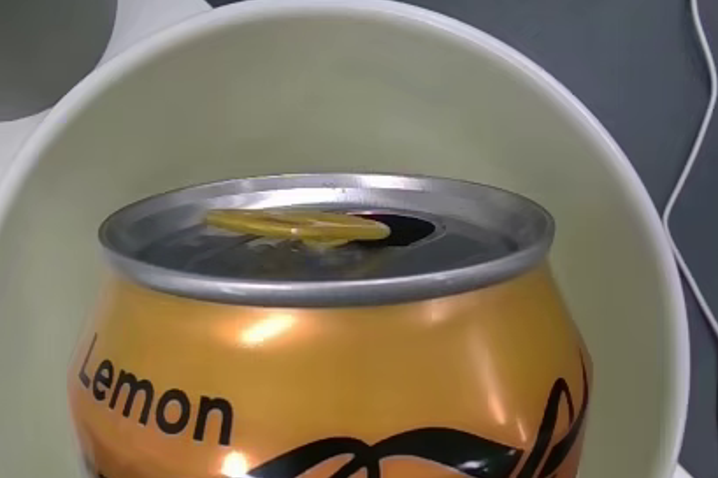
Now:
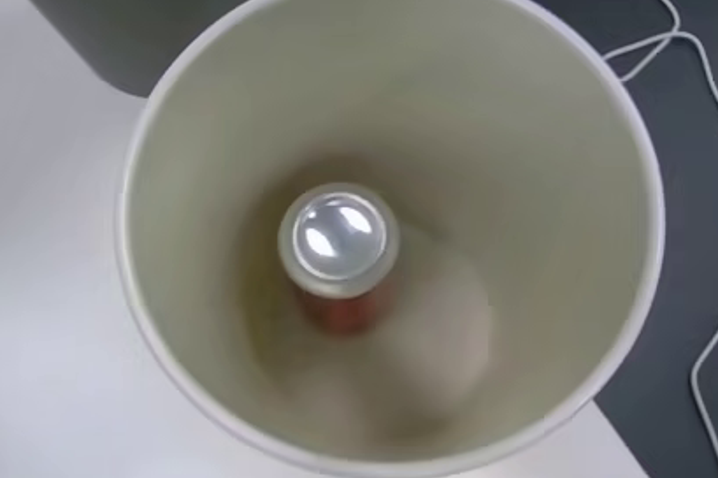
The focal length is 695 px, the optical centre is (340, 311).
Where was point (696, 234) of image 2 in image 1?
[647, 68]
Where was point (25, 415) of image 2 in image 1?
out of view
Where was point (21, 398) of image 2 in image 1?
out of view
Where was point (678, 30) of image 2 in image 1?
out of view
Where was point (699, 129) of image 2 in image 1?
out of view
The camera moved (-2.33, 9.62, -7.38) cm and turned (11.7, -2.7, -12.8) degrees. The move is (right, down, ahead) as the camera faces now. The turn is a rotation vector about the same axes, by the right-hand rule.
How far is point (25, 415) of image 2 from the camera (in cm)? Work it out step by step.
Match in image 1: out of view, so can't triangulate
Depth ≈ 48.6 cm
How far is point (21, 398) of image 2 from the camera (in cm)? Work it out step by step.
Match in image 1: out of view, so can't triangulate
Depth ≈ 48.9 cm
